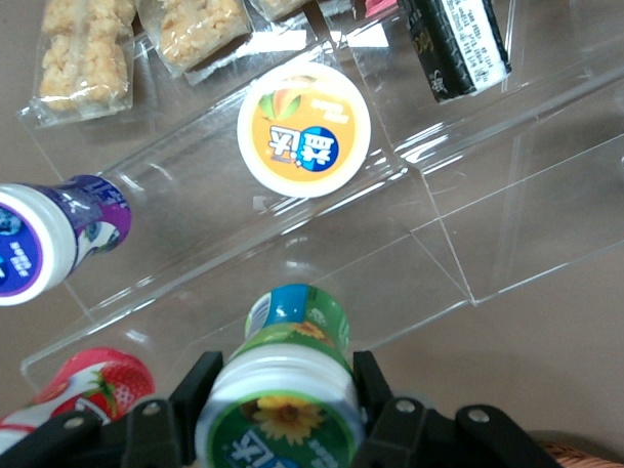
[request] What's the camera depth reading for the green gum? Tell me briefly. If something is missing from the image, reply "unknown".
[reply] Measured from the camera, the green gum is 114 mm away.
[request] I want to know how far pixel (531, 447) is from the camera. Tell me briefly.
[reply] Relative to the camera, pixel (531, 447) sits at a depth of 88 mm.
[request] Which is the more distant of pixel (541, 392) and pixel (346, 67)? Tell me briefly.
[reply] In this photo, of pixel (541, 392) and pixel (346, 67), the more distant one is pixel (541, 392).
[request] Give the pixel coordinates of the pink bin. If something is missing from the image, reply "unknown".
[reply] unknown
